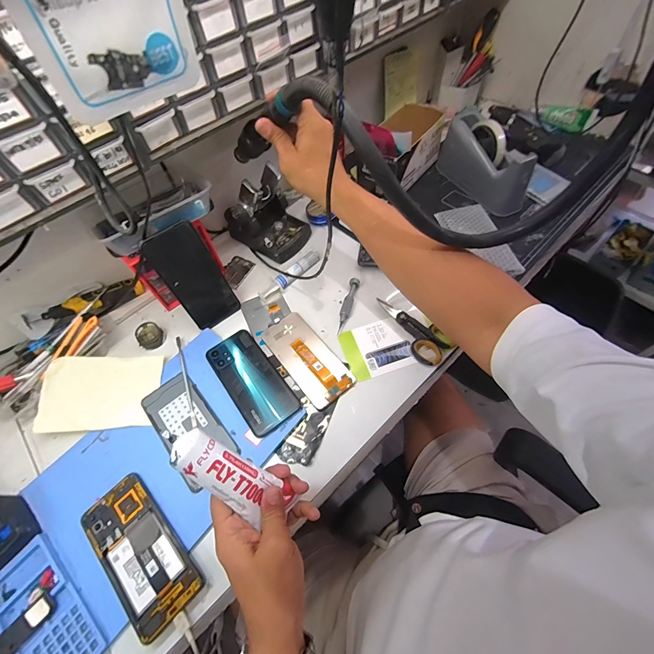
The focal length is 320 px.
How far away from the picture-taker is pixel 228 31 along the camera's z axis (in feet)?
1.19

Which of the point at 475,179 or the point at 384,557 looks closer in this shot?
the point at 384,557

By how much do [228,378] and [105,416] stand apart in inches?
6.84

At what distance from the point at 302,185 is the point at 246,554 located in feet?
1.31

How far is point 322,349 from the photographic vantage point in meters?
0.49

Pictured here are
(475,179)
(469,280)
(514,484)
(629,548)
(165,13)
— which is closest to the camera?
(165,13)

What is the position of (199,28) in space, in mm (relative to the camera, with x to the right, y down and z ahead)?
(-135, -317, 343)

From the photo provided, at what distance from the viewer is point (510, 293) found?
352 millimetres

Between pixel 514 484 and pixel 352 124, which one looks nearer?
pixel 352 124

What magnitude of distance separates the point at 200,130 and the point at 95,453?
44.0cm

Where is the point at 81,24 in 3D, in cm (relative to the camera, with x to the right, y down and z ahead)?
(-11.5, -14.2, 15.1)

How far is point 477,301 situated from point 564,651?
274mm

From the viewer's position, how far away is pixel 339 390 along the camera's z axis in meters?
0.46

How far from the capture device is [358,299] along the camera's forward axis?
547 mm

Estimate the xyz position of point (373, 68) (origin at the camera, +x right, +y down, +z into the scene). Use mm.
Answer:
(99, -547, 684)

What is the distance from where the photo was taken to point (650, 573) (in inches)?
7.13

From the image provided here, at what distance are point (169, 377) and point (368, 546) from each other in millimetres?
422

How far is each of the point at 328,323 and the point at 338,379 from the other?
0.10 m

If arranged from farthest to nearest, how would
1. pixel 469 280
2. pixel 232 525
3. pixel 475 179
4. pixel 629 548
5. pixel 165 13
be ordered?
pixel 475 179 → pixel 469 280 → pixel 232 525 → pixel 629 548 → pixel 165 13

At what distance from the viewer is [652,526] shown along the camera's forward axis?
7.50 inches

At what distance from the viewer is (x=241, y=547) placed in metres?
0.29

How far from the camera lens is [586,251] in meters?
1.16
